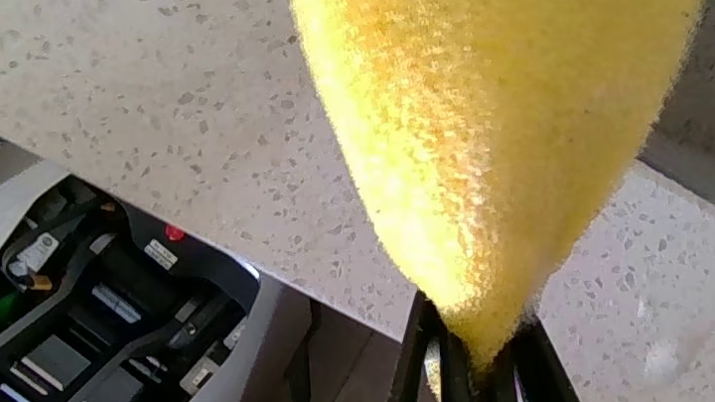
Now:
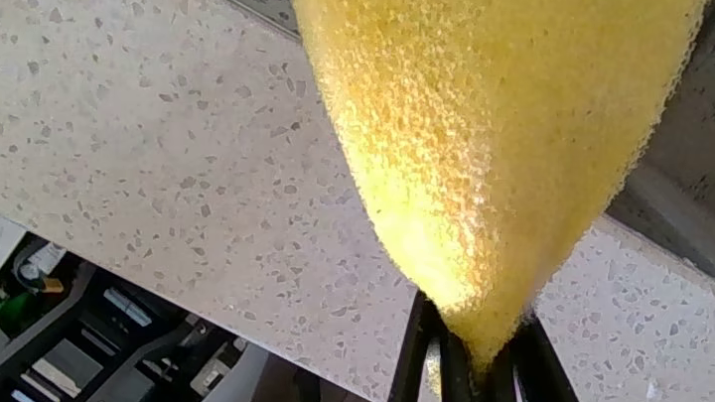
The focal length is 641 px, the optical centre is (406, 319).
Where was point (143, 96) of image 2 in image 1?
[143, 10]
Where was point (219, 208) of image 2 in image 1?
[217, 125]
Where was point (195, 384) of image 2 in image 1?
[184, 383]
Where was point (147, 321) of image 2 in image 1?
[136, 317]
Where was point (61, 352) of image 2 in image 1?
[48, 351]
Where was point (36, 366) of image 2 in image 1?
[24, 360]
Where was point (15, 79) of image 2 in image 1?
out of view
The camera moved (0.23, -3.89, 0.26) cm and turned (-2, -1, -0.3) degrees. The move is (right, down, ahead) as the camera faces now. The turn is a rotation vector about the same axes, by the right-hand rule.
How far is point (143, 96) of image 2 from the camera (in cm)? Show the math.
Match in image 1: (143, 10)
Lens distortion: small
Without the rotation = (143, 10) rotated by (2, 1, 0.3) degrees = (153, -17)
Disparity in y = -17 − 96 = -113 px
Pixels from centre = -17 − 319 = -336 px
Depth = (focal length × move down − pixels from centre × move ahead) / disparity = (641 × (-3.89) − (-336) × 0.26) / (-113) = (-2493.49 − (-87.36)) / (-113) = -2406.13 / (-113) = 21.3 cm
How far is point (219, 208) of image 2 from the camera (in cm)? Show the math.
Match in image 1: (217, 125)
Lens distortion: small
Without the rotation = (217, 125) rotated by (2, 1, 0.3) degrees = (228, 100)
Disparity in y = 100 − 208 = -108 px
Pixels from centre = 100 − 319 = -219 px
Depth = (focal length × move down − pixels from centre × move ahead) / disparity = (641 × (-3.89) − (-219) × 0.26) / (-108) = (-2493.49 − (-56.94)) / (-108) = -2436.55 / (-108) = 22.6 cm
